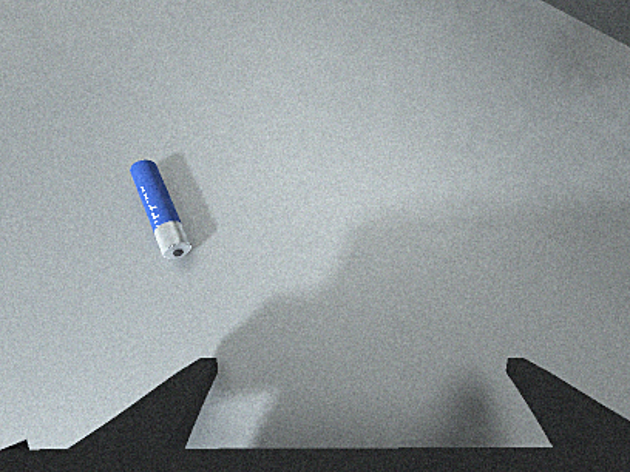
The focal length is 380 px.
| required vertical end effector shift to the spot at (552, 170), wrist frame | up by 5.4 centimeters |
| gripper-closest of the spot at (550, 122) and the battery | the battery |
| approach-axis distance from the fingertips to the spot at (552, 170) | 9.2 centimeters |
| L/R of the spot at (552, 170) w.r.t. gripper | right |
